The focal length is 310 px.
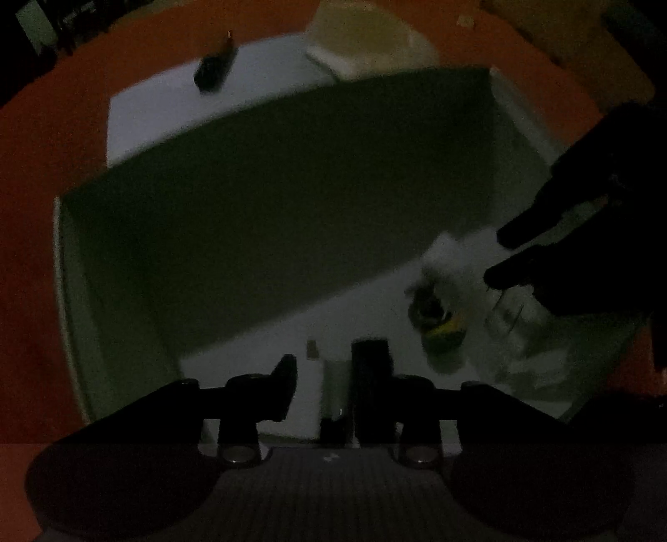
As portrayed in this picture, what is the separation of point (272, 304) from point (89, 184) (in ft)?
0.558

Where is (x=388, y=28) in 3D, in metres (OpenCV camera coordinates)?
(0.056, -0.256, 0.221)

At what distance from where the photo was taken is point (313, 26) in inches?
10.18

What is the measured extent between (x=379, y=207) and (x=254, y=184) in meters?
0.118

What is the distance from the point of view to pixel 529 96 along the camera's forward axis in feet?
1.206

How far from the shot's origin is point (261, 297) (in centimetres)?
25.5

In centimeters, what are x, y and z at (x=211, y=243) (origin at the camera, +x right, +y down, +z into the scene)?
(-10.7, -4.1, 26.2)

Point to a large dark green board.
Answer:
[271,208]

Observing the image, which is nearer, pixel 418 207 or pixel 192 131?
pixel 192 131

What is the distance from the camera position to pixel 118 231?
192mm

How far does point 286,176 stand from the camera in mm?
231

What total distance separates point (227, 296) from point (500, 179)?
0.269 metres

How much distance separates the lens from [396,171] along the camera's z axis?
0.938 feet

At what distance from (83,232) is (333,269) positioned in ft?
0.652

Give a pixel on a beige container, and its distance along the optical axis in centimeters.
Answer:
[367,37], 24.1 centimeters

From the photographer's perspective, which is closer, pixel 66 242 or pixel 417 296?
pixel 66 242

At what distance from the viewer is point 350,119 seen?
0.200m

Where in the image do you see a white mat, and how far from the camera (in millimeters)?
[158, 109], 272 millimeters

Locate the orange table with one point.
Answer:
[33, 166]

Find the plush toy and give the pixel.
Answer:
(439, 316)

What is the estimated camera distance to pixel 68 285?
123 millimetres
